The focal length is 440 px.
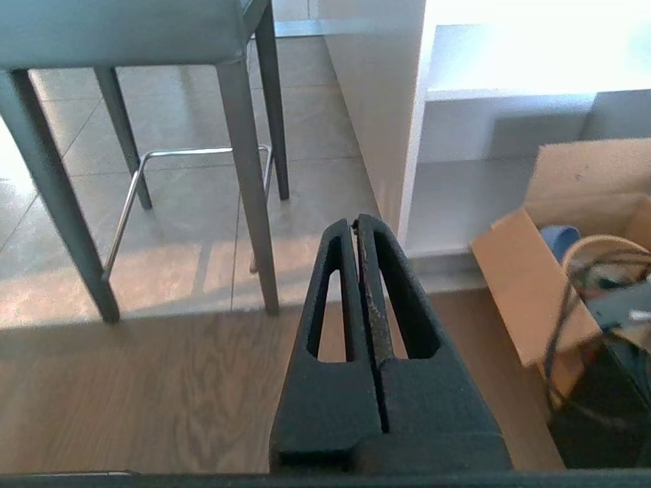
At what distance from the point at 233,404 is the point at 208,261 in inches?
15.10

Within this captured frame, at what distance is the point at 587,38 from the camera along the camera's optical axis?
816 mm

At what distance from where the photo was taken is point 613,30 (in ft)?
2.792

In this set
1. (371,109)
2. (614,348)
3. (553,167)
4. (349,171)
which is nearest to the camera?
(614,348)

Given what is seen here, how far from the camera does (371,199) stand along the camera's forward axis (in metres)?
1.225

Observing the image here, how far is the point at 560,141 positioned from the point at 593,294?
582 mm

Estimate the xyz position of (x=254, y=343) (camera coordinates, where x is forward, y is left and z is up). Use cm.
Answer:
(87.4, 14.2, -19.9)

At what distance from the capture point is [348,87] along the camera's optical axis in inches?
54.85

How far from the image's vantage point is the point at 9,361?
851 millimetres

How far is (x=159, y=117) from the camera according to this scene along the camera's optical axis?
5.345 ft

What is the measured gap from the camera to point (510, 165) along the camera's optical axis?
1.107 meters

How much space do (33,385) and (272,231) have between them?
601 mm

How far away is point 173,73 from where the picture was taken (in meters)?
1.946

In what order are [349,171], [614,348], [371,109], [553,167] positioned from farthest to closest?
1. [349,171]
2. [371,109]
3. [553,167]
4. [614,348]

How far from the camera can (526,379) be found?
80.4 cm

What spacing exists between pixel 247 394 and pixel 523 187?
778 mm

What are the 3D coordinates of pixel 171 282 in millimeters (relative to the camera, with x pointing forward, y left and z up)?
(1003, 354, -89)

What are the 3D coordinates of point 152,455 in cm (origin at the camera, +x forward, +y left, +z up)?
(71.6, 28.6, -35.1)

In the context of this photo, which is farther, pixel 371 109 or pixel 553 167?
pixel 371 109

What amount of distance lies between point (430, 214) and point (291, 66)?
1.288 meters

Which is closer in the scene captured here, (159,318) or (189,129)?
(159,318)

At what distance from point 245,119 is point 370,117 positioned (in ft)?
1.578

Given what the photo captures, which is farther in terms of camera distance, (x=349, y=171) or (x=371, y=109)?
(x=349, y=171)
